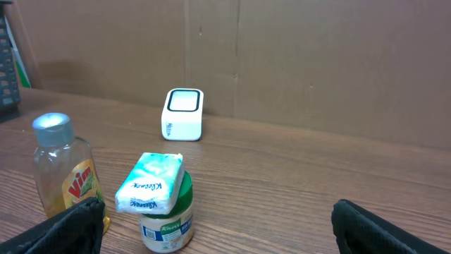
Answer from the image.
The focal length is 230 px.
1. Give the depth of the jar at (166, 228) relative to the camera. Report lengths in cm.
~25.0 centimeters
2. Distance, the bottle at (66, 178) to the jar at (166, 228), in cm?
~11.8 centimeters
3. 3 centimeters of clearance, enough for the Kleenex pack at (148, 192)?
nope
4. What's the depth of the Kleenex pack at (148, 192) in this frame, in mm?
~211 millimeters
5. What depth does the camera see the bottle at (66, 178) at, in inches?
~9.3 inches
